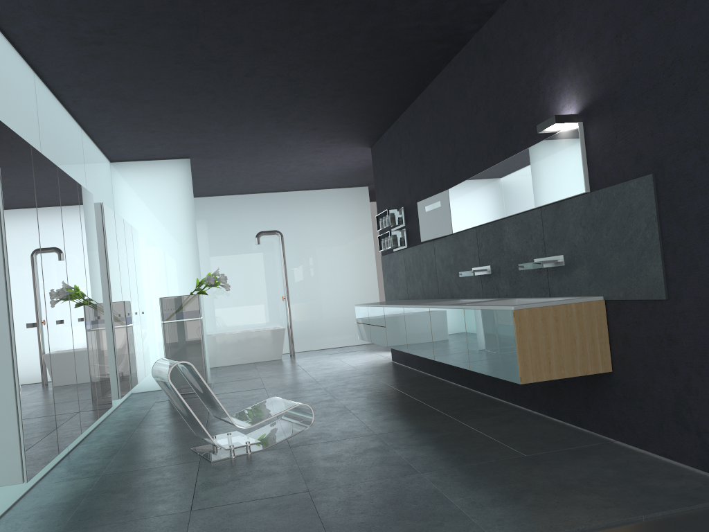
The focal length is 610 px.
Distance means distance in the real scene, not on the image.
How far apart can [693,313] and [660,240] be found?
502 millimetres

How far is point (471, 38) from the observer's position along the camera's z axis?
250 inches

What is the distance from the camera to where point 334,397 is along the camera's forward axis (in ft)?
25.1

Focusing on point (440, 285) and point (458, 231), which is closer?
point (458, 231)

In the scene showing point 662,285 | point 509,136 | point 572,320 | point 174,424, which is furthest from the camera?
point 174,424

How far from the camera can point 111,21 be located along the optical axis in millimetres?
5225

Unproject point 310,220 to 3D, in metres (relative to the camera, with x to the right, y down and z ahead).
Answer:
(-1.04, -1.39, 14.49)

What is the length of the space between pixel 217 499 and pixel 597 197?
135 inches

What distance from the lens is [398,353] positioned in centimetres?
1035

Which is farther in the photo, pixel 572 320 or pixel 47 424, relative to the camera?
pixel 572 320

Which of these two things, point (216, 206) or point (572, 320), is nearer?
point (572, 320)

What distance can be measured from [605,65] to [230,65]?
382 cm

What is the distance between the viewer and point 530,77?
208 inches

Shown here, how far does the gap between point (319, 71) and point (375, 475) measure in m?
4.54

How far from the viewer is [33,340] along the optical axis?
4.02 meters

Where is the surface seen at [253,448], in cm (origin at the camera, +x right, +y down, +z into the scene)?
(-88, 148, 539)

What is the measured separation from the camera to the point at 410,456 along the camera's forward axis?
4695 mm

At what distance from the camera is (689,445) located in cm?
382

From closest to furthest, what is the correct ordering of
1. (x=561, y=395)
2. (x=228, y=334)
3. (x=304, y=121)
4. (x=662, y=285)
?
1. (x=662, y=285)
2. (x=561, y=395)
3. (x=304, y=121)
4. (x=228, y=334)

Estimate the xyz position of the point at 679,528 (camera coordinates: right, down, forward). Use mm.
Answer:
(1607, 1230, 3035)

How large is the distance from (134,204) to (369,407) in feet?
18.4

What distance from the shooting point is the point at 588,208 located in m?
4.60

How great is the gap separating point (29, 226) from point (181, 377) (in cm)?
550
